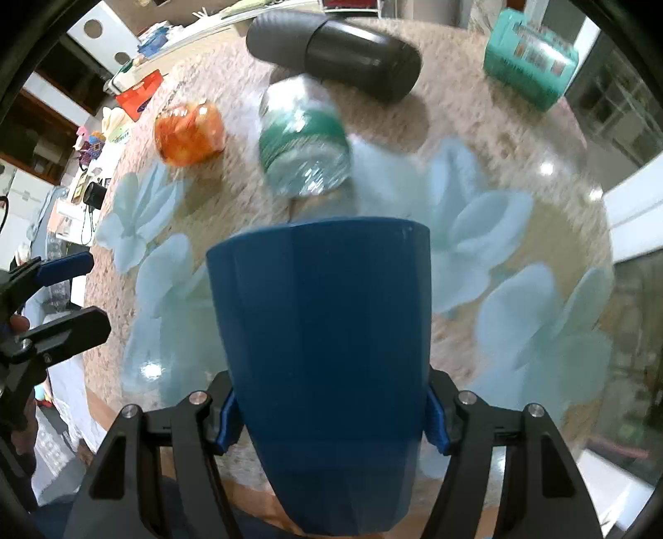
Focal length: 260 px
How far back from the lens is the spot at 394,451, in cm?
Approximately 6.3 centimeters.
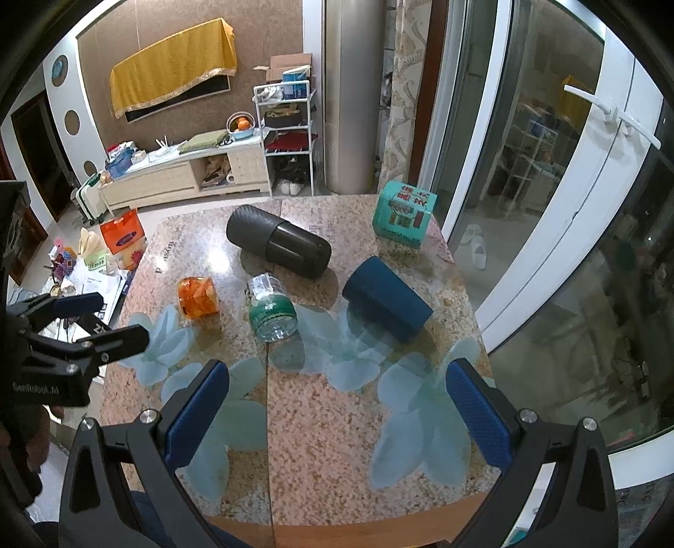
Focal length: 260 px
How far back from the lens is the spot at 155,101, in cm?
Approximately 124.4 centimeters.
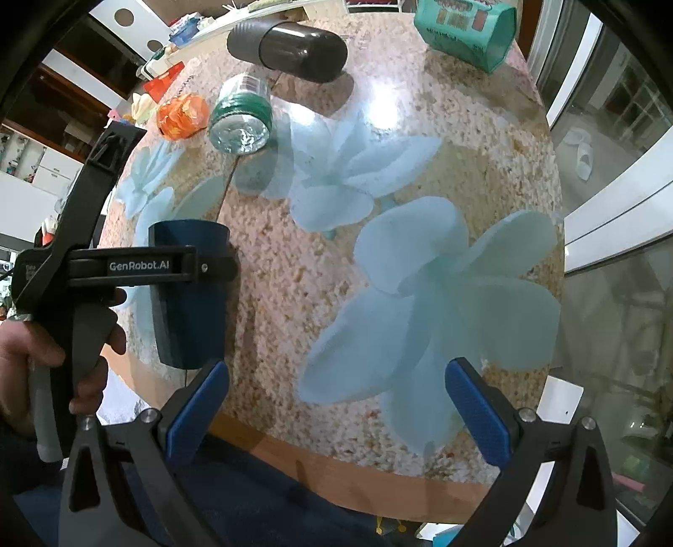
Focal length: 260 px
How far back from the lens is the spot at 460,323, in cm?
Approximately 17.5 centimeters.
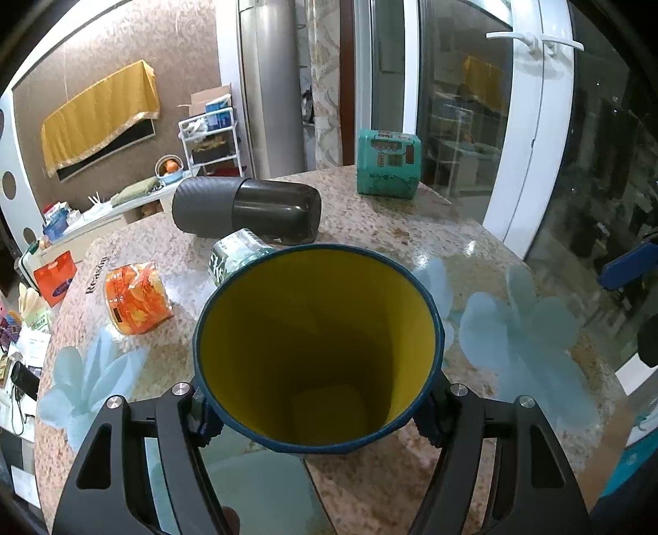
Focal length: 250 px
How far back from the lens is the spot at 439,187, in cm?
Approximately 189.9 centimeters.
